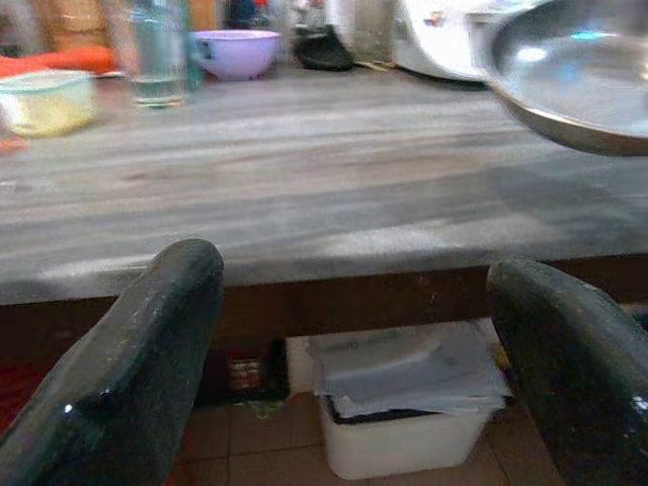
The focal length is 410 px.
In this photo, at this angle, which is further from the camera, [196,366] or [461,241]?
[461,241]

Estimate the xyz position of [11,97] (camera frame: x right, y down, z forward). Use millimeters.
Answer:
(-269, -123, 347)

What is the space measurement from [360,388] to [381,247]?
54.7 centimetres

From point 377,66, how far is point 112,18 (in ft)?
1.41

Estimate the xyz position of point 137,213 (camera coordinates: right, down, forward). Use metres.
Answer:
(-0.113, -0.018, 0.244)

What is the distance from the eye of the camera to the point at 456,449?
0.79 metres

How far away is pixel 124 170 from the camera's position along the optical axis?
301 millimetres

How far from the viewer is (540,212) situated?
0.805 feet

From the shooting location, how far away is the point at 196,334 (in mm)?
81

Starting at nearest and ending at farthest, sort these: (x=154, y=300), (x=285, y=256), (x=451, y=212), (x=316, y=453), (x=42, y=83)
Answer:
(x=154, y=300) < (x=285, y=256) < (x=451, y=212) < (x=42, y=83) < (x=316, y=453)

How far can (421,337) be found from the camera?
79.8 centimetres

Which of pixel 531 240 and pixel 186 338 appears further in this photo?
pixel 531 240

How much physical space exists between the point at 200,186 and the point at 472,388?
2.043ft

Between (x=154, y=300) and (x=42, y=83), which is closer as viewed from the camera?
(x=154, y=300)

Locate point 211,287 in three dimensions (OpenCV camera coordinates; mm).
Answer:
(-25, 10, 90)

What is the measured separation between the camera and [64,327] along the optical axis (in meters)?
0.21

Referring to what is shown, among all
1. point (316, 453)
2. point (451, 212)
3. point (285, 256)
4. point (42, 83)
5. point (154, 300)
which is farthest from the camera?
point (316, 453)

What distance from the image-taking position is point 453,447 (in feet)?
2.58

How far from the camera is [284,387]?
968 millimetres

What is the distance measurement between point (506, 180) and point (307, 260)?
0.16m

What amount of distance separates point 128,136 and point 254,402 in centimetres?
74.7

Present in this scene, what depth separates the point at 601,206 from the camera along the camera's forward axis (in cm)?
25.2

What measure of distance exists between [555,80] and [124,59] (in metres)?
0.42
